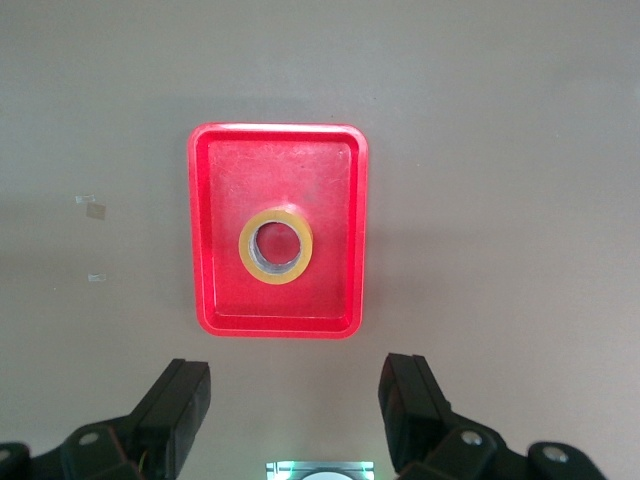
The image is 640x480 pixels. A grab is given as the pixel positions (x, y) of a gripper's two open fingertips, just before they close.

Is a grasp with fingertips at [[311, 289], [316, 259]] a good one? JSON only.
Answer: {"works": false, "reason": "finger_hits_object"}

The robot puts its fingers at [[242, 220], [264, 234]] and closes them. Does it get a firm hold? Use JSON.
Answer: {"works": true}

